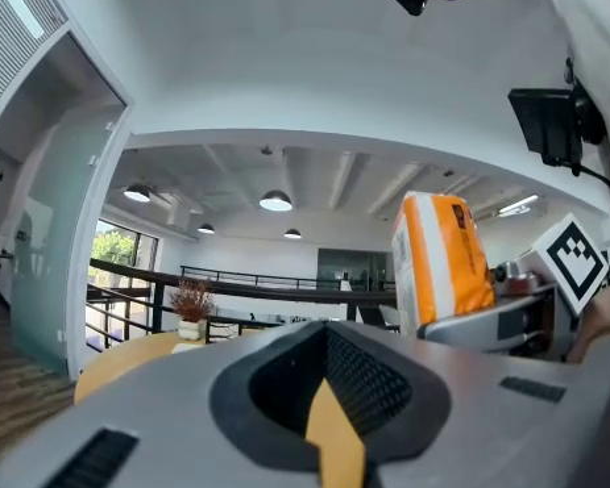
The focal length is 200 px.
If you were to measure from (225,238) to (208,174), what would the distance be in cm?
210.2

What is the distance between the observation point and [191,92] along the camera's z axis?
1.344 m

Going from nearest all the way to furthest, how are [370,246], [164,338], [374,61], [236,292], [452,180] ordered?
[164,338], [236,292], [374,61], [452,180], [370,246]

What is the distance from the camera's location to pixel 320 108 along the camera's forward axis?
4.186 ft

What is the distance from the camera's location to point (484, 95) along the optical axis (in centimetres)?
131.9

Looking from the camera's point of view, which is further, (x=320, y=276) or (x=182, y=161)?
(x=320, y=276)

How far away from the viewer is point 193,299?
0.748 metres

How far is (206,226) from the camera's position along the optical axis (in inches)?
215.00

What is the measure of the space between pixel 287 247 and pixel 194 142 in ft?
14.487

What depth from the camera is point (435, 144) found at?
1224mm

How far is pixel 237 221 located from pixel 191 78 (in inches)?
177.61

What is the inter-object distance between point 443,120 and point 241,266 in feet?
18.294

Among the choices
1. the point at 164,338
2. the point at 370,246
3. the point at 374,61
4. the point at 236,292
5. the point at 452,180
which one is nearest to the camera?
the point at 164,338

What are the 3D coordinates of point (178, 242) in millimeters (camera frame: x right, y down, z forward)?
(-3873, 12, 5643)

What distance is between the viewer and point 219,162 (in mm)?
3673

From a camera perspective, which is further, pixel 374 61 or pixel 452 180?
pixel 452 180

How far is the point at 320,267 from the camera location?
223.80 inches

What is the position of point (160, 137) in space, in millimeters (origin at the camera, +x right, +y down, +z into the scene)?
(-1228, -856, 1342)

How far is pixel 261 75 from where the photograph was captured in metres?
1.350

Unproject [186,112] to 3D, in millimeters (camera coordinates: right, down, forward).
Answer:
(-988, -1043, 1306)

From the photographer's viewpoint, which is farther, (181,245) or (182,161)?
(181,245)

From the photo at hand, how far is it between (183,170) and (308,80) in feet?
12.892

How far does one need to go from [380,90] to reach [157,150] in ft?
13.551
